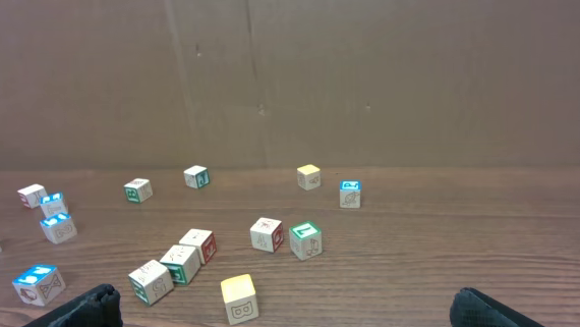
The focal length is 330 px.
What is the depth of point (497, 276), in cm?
34.4
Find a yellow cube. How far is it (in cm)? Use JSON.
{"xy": [309, 179], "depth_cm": 54.6}
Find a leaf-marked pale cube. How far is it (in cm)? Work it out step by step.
Location: (237, 286)
Edges: (235, 277), (244, 320)
Size in the image = √((244 - 235)² + (320 - 277)²) = 44 px
Actual size ≈ 4.1 cm
Distance from the camera = focal length · actual size / size in the image = 330 · 4.1 / 44 = 30.7 cm
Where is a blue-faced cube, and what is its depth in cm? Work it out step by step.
Location: (40, 284)
Edges: (29, 269), (50, 300)
Size in the image = √((50 - 29)² + (300 - 269)²) = 37 px
Actual size ≈ 4.2 cm
Distance from the camera = focal length · actual size / size in the image = 330 · 4.2 / 37 = 37.5 cm
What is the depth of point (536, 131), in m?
0.546
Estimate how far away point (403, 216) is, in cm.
45.9
